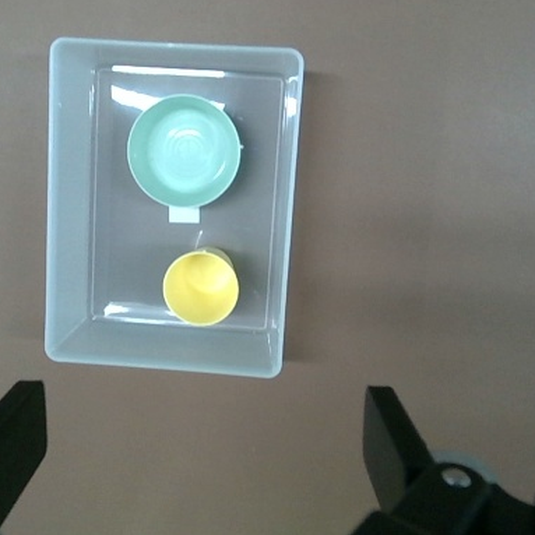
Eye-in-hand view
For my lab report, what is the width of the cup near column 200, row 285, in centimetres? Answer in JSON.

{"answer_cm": 7.7}

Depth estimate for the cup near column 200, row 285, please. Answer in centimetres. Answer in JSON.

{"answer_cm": 57.7}

